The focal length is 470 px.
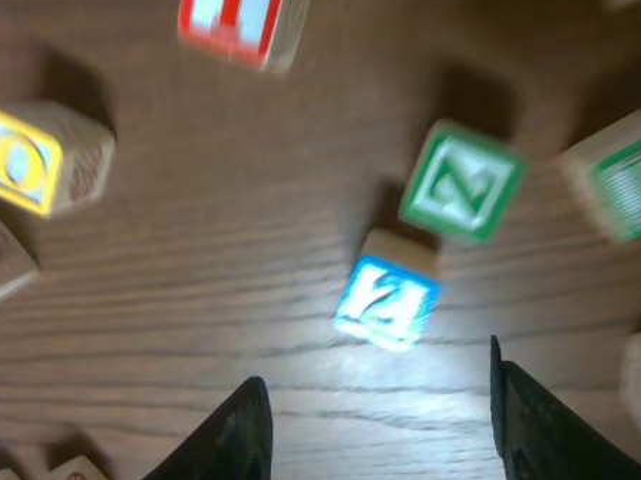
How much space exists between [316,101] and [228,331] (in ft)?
0.353

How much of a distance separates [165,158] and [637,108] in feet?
0.579

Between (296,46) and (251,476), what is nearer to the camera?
(251,476)

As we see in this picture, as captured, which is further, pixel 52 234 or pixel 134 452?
pixel 134 452

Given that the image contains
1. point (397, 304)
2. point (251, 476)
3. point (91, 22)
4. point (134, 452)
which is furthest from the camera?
point (134, 452)

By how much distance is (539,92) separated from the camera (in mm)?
155

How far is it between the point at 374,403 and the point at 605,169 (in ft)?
0.449

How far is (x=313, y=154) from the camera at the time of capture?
7.04 inches

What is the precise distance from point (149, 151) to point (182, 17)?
6.4cm

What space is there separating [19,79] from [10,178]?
48 mm

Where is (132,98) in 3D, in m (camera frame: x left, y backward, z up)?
(0.072, -0.187, 0.055)

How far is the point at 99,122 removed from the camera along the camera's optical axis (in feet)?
0.634

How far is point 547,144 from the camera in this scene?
0.159 m

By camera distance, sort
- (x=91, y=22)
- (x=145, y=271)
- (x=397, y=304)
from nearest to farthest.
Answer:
(x=397, y=304)
(x=91, y=22)
(x=145, y=271)

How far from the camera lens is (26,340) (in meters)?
0.238

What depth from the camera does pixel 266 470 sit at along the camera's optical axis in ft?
0.292

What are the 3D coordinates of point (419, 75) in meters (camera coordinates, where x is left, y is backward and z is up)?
(-0.035, -0.162, 0.058)

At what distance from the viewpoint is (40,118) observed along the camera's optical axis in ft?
0.573

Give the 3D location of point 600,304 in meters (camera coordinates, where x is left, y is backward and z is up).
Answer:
(-0.111, -0.173, -0.026)

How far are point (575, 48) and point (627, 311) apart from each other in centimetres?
10.3

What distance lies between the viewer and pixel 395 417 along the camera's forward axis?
0.209 metres

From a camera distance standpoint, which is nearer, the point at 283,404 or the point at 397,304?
the point at 397,304

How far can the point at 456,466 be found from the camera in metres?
0.211
